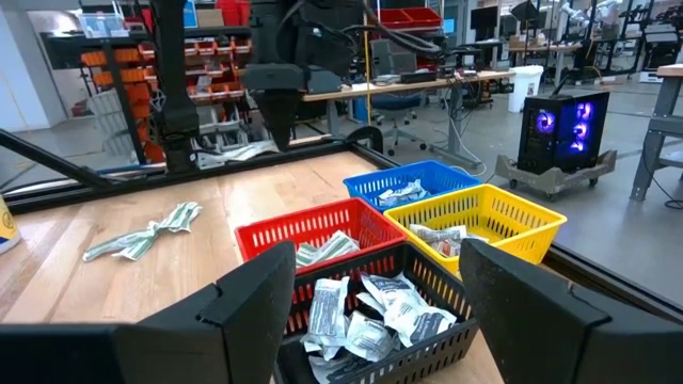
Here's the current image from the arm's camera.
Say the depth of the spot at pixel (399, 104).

I'd say 3183 mm.

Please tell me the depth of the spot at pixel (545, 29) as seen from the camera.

Somewhere near 4576 mm.

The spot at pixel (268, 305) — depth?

Its depth is about 79 mm.

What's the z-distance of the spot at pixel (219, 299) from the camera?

I'd estimate 67 mm.

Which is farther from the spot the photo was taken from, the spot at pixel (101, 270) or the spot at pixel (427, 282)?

Looks like the spot at pixel (101, 270).

